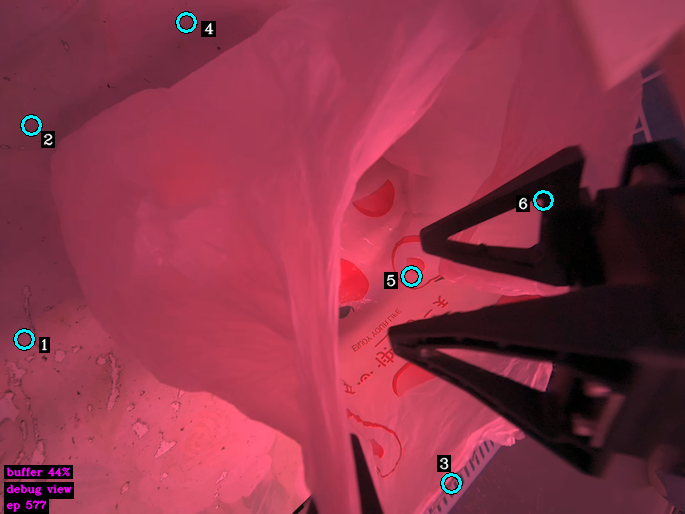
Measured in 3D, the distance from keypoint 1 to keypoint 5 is 32.9 cm.
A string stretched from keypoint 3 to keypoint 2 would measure 52.4 cm.
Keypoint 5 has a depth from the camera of 31.9 cm.
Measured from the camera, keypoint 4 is 27.7 cm away.
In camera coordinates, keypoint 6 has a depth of 13.8 cm.
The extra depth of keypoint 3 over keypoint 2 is 11.8 cm.
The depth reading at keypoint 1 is 20.7 cm.
